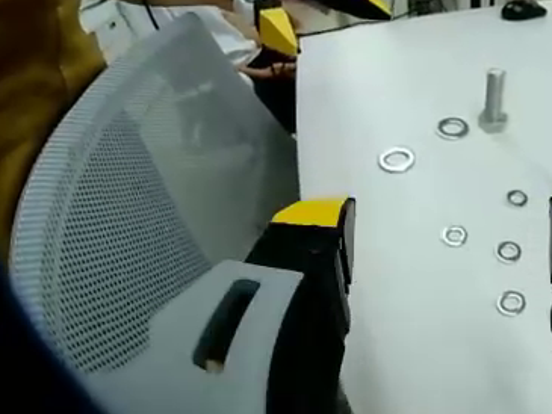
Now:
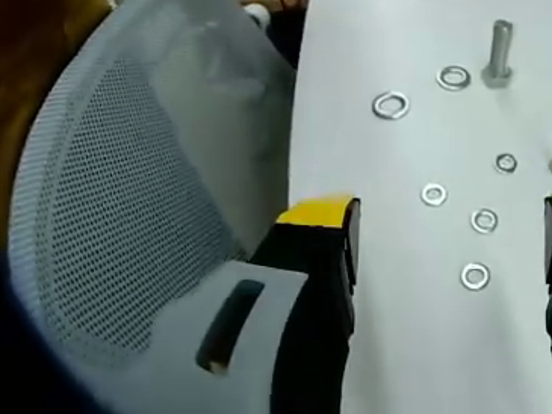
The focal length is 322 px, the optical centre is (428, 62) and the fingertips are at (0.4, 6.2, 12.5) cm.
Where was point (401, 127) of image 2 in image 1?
[409, 179]
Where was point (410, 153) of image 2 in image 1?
[422, 201]
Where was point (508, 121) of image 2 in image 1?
[512, 161]
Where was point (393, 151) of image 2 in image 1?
[406, 201]
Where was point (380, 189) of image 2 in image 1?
[399, 237]
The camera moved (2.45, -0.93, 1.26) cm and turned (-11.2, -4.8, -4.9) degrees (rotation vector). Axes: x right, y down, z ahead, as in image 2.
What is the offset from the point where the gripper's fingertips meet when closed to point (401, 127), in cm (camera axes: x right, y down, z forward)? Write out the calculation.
Match in image 1: (409, 179)
Lens distortion: small
Corrected for the turn = (409, 179) rotated by (11.2, 4.8, 4.9) degrees = (430, 111)
Parallax in x = 430 - 401 = 29 px
Pixels from centre = 430 - 428 = 2 px
Depth = (focal length * move right - pixels from centre * move ahead) / parallax = (322 * 2.45 - 2 * 1.26) / 29 = (788.9 - 2.52) / 29 = 786.38 / 29 = 27.1 cm
Right of the camera = (x - centre x) * depth / focal length = (401 - 428) * 27.1 / 322 = -2.3 cm
Down from the camera = (y - centre y) * depth / focal length = (127 - 62) * 27.1 / 322 = 5.5 cm
Offset = (right, down, depth) - fingertips = (-2.3, 5.5, 27.1) - (0.4, 6.2, 12.5) = (-2.7, -0.7, 14.6) cm
Would closing now pinch that exact spot? no
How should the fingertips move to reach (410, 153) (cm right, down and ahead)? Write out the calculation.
Match in image 1: (422, 201)
Lens distortion: small
Corrected for the turn = (422, 201) rotated by (11.2, 4.8, 4.9) degrees = (440, 132)
Parallax in x = 440 - 410 = 30 px
Pixels from centre = 440 - 428 = 12 px
Depth = (focal length * move right - pixels from centre * move ahead) / parallax = (322 * 2.45 - 12 * 1.26) / 30 = (788.9 - 15.12) / 30 = 773.78 / 30 = 25.8 cm
Right of the camera ≈ -1.5 cm
Down from the camera ≈ 7.6 cm
Offset = (right, down, depth) - fingertips = (-1.5, 7.6, 25.8) - (0.4, 6.2, 12.5) = (-1.9, 1.4, 13.3) cm
Would closing now pinch that exact spot? no
